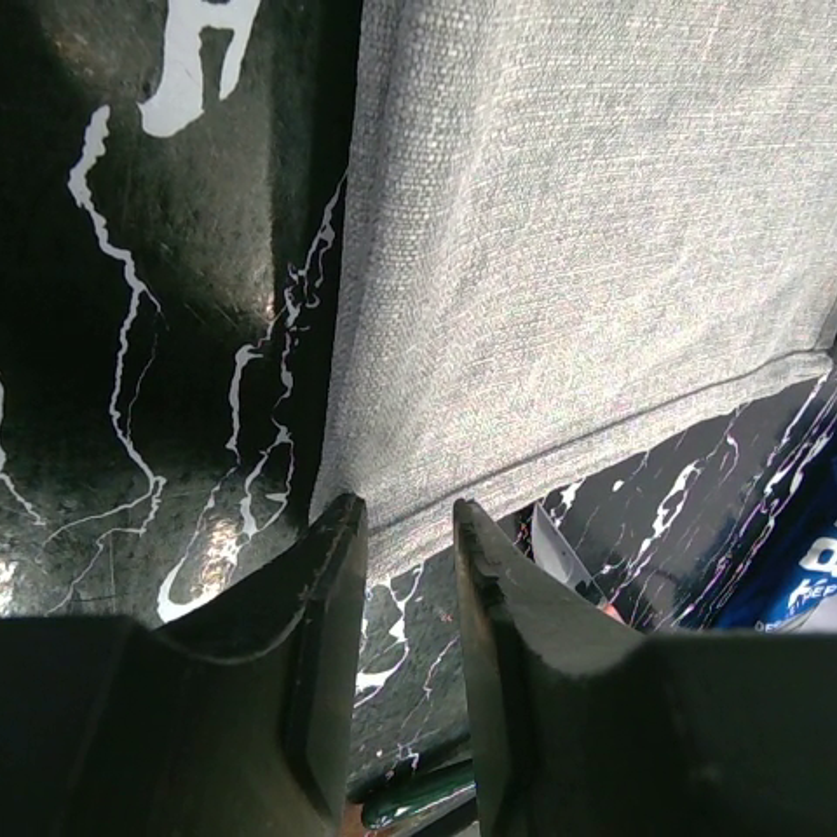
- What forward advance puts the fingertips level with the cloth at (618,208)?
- 2.3 inches
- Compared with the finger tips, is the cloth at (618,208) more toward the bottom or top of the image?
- Top
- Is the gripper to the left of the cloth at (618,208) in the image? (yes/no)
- Yes
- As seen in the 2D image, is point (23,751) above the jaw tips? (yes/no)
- No
